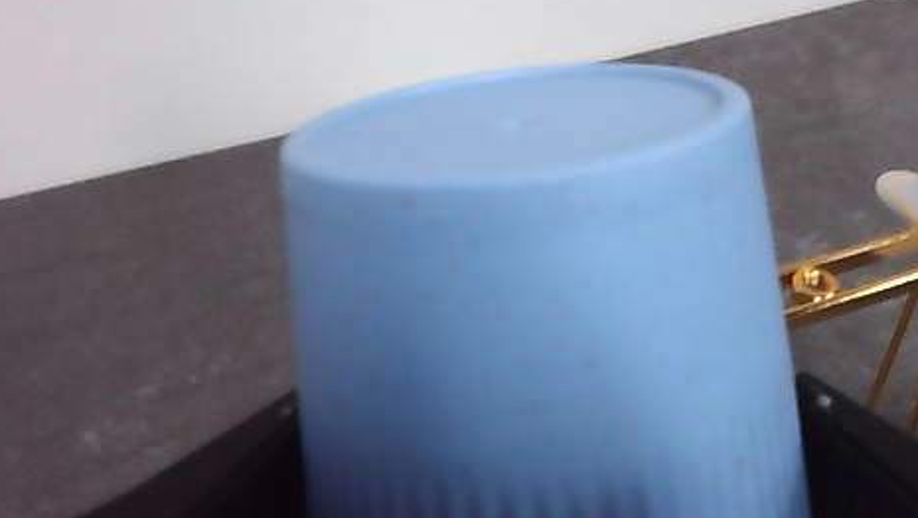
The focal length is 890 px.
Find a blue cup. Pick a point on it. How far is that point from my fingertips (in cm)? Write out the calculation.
Where the fingertips would meet: pixel (557, 408), depth ~ 13.3 cm
Blue cup: pixel (557, 477), depth ~ 9.0 cm
Ahead = object depth - fingertip depth = 9.0 - 13.3 = -4.3 cm
Right of the fingertips ~ 0.0 cm
Down from the fingertips ~ -0.2 cm
Straight-line distance = sqrt(ahead**2 + right**2 + down**2) = sqrt((-4.3)**2 + 0.0**2 + (-0.2)**2) = 4.3 cm
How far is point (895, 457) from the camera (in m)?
0.102
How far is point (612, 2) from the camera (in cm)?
65.8
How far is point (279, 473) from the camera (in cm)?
11.1
